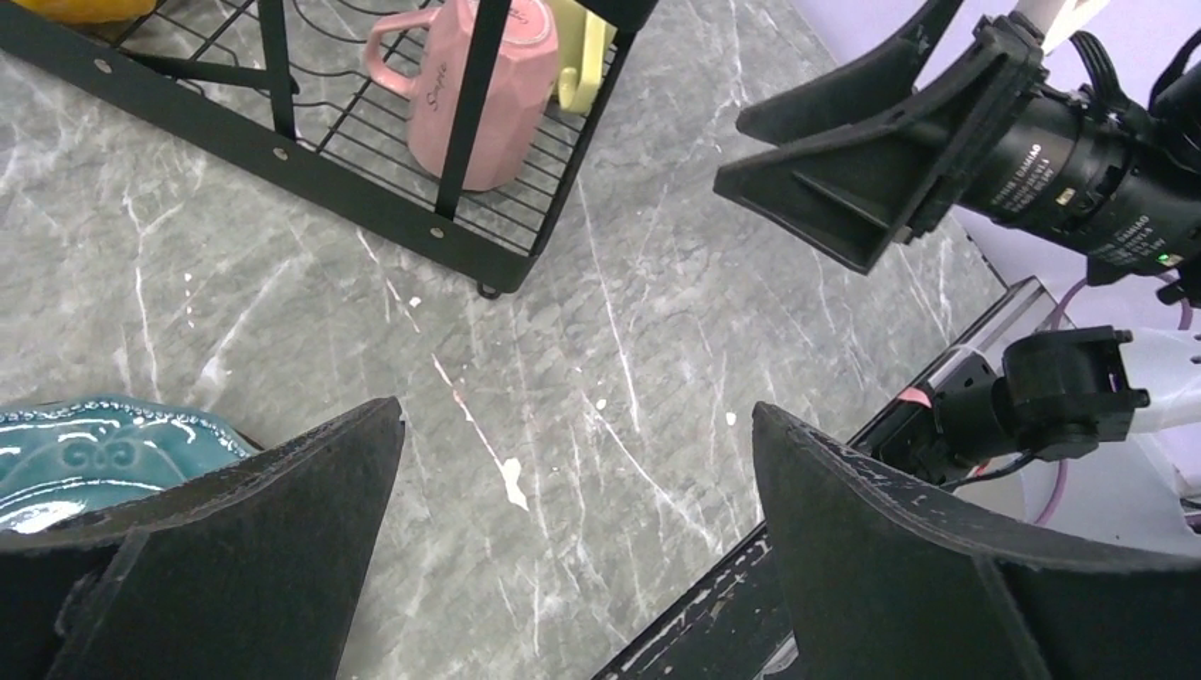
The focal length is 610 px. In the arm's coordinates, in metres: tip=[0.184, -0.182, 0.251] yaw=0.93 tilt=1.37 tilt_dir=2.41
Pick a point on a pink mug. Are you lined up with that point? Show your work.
Pink mug: pixel (523, 77)
Spot straight below the gripper: (420, 544)
Error right in the picture ≈ 0.005 m
Error up in the picture ≈ 0.234 m
Picture right, in the arm's axes = (cos(yaw), sin(yaw)) = (cos(0.93), sin(0.93)) = (0.598, 0.802)
Picture up, in the arm's axes = (-sin(yaw), cos(yaw)) = (-0.802, 0.598)
Move = error right × picture right + error up × picture up = 0.005 × (0.598, 0.802) + 0.234 × (-0.802, 0.598) = (-0.185, 0.144) m
New position = tip + move = (0.184, -0.182) + (-0.185, 0.144) = (-0.001, -0.038) m
Distance to move = √((-0.185)² + 0.144²) = 0.234 m
Lined up (within 0.02 m)? 0.234 ≥ 0.02, so no
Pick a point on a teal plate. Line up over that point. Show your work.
Teal plate: pixel (98, 449)
Spot straight below the gripper: (420, 544)
Error right in the picture ≈ -0.152 m
Error up in the picture ≈ 0.025 m
Picture right, in the arm's axes = (cos(yaw), sin(yaw)) = (cos(0.93), sin(0.93)) = (0.598, 0.802)
Picture up, in the arm's axes = (-sin(yaw), cos(yaw)) = (-0.802, 0.598)
Move = error right × picture right + error up × picture up = -0.152 × (0.598, 0.802) + 0.025 × (-0.802, 0.598) = (-0.111, -0.107) m
New position = tip + move = (0.184, -0.182) + (-0.111, -0.107) = (0.073, -0.289) m
Distance to move = √((-0.111)² + (-0.107)²) = 0.154 m
Lined up before the move (within 0.02 m)? 0.154 ≥ 0.02, so no
